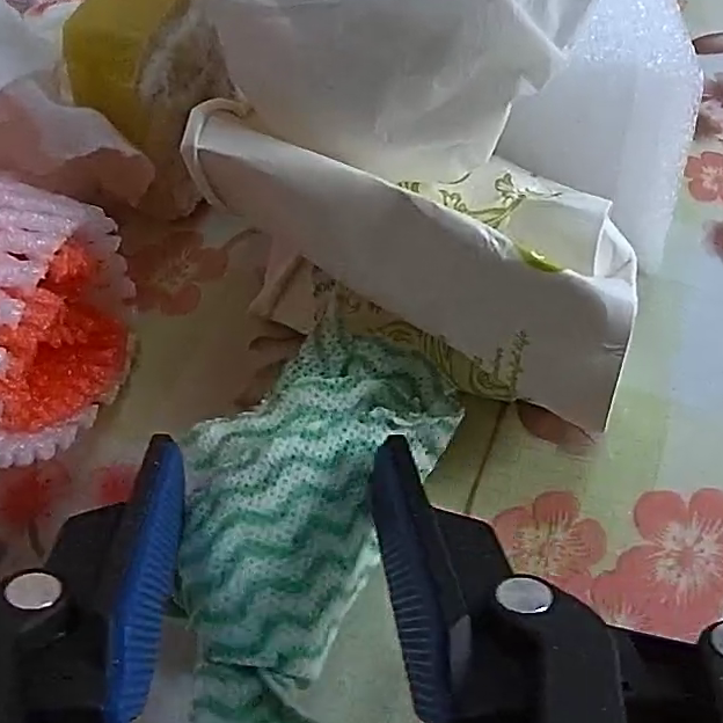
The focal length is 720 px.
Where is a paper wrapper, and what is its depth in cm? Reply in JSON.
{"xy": [506, 264], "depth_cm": 12.0}
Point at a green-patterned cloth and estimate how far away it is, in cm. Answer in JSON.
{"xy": [282, 531], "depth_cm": 11.4}
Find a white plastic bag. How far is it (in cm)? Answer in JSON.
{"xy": [385, 2], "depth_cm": 10.5}
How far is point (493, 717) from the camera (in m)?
0.063
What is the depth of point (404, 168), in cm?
12.9
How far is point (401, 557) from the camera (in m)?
0.096
